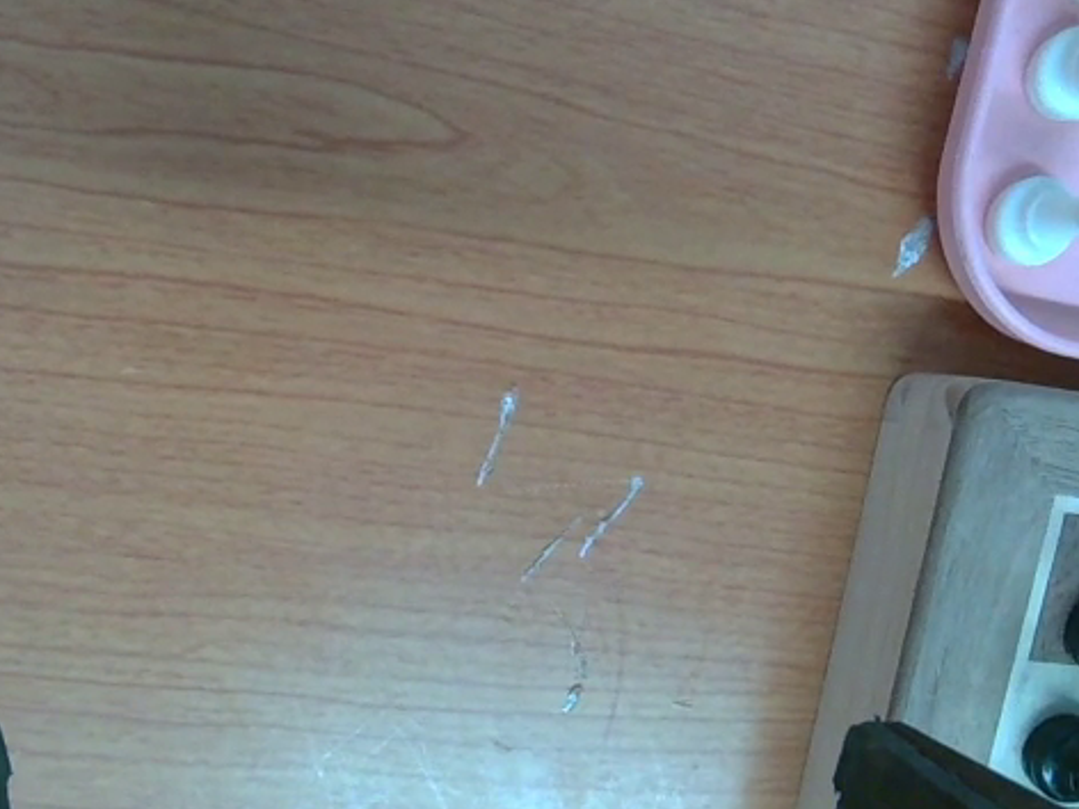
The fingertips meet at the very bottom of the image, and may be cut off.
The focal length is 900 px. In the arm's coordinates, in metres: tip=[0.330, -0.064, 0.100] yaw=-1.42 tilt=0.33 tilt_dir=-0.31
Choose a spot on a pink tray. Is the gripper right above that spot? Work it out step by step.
Pink tray: pixel (1073, 305)
Going straight down, the gripper lands at: (357, 568)
Offset right in the image ≈ 0.152 m
Offset up in the image ≈ 0.053 m
Image right, in the arm's axes = (cos(yaw), sin(yaw)) = (cos(-1.42), sin(-1.42)) = (0.150, -0.989)
Image up, in the arm's axes = (-sin(yaw), cos(yaw)) = (0.989, 0.150)
Move = offset right × image right + offset up × image up = 0.152 × (0.150, -0.989) + 0.053 × (0.989, 0.150) = (0.075, -0.142) m
New position = tip + move = (0.330, -0.064) + (0.075, -0.142) = (0.405, -0.206) m
Length of the move = √(0.075² + (-0.142)²) = 0.161 m
Lined up (within 0.02 m)? 0.161 ≥ 0.02, so no
